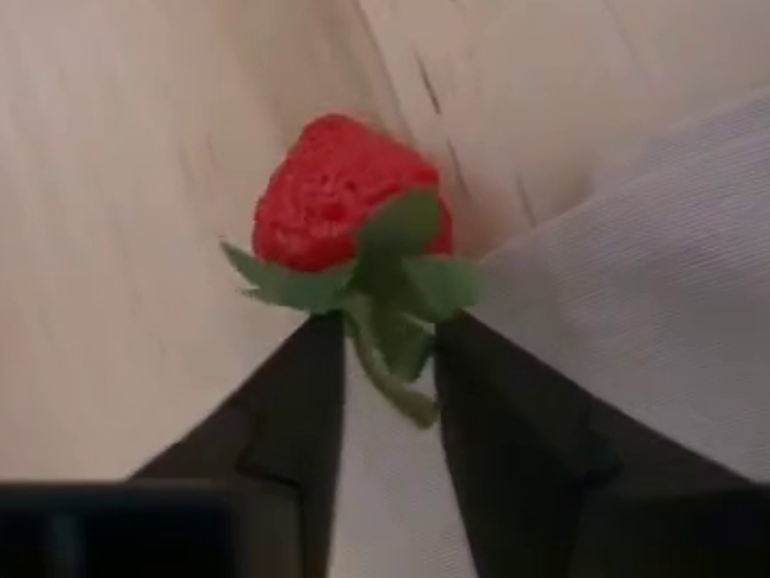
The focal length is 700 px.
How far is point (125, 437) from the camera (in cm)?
15.2
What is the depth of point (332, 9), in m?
0.134
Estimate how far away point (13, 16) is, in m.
0.166
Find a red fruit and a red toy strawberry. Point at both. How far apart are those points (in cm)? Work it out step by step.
Red fruit: pixel (349, 168), depth ≈ 10.7 cm
Red toy strawberry: pixel (349, 221), depth ≈ 10.4 cm
Gap across the image ≈ 0.8 cm
Depth gap = 10.7 − 10.4 = 0.3 cm
Distance = √(gap across the image² + depth gap²) = √(0.8² + 0.3²) = 0.9 cm
